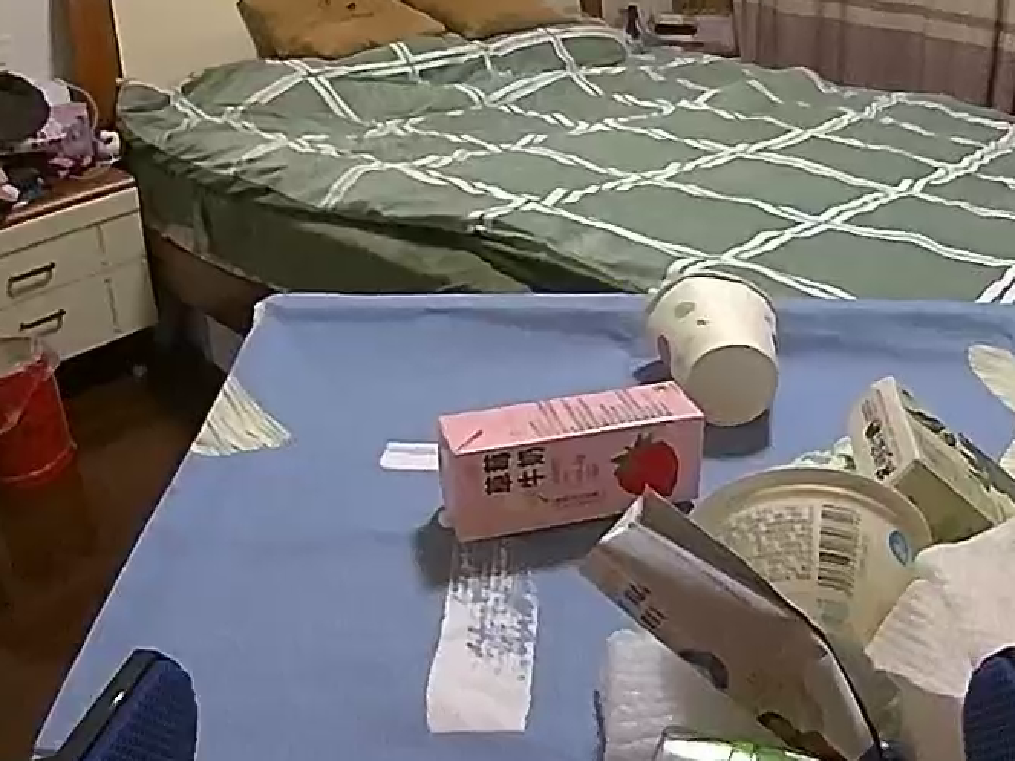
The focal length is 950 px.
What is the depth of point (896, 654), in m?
0.262
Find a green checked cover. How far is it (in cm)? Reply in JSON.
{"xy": [652, 161], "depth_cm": 173.6}
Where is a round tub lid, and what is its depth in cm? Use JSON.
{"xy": [810, 539], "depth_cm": 30.4}
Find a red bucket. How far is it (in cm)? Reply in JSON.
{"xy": [9, 406], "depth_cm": 168.5}
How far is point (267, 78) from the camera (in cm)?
214.6
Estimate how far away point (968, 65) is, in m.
3.018
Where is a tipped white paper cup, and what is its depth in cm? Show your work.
Position in the image: (715, 348)
Opposite edges: (659, 351), (776, 351)
Span in the image = 776 - 659 = 117 px
Actual span ≈ 6.9 cm
Distance = focal length × actual span / span in the image = 950 × 6.9 / 117 = 56.0 cm
